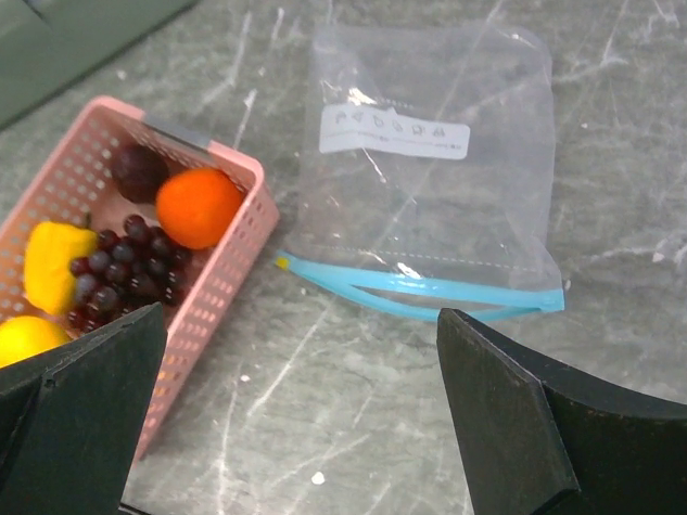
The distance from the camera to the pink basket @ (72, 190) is 47 centimetres.
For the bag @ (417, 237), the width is 24 centimetres.
